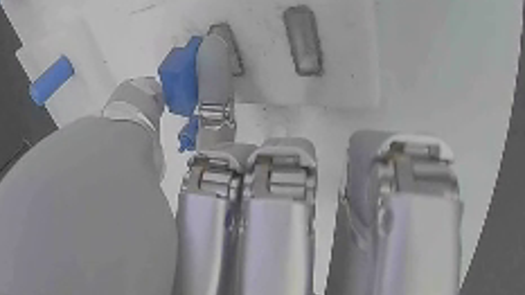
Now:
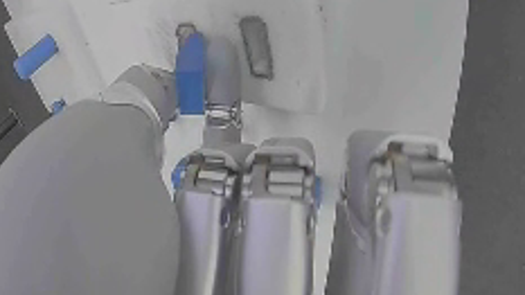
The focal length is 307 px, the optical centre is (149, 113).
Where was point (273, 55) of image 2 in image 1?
[323, 47]
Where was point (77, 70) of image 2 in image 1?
[95, 91]
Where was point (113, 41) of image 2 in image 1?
[135, 56]
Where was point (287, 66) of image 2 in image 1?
[339, 58]
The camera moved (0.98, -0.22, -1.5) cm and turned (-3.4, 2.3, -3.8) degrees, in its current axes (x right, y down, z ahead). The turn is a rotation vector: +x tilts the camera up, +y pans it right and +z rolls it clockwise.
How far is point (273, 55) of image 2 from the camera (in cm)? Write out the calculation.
Same point in image 1: (323, 47)
Lens distortion: too large to triangulate
Estimated depth ~ 11.5 cm
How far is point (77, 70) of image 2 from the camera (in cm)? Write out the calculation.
Same point in image 1: (95, 91)
Lens distortion: too large to triangulate
Estimated depth ~ 24.2 cm
